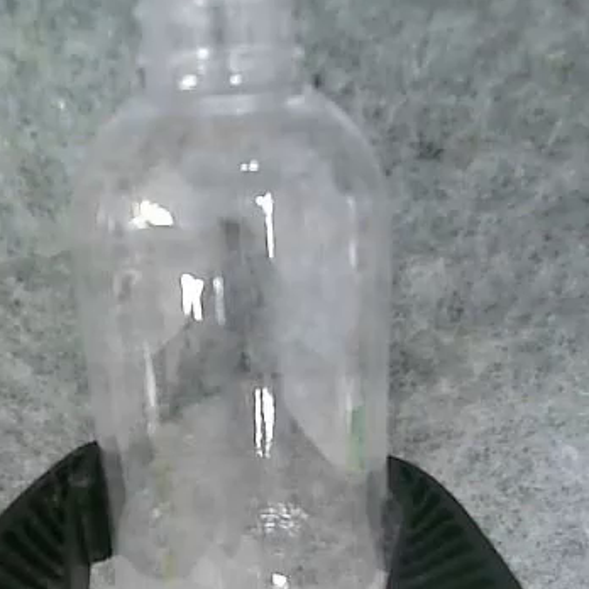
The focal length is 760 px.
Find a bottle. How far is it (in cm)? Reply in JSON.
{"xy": [234, 266], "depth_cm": 11.4}
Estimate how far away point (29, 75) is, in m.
0.114
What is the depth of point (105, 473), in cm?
12.5
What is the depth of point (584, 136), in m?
0.121
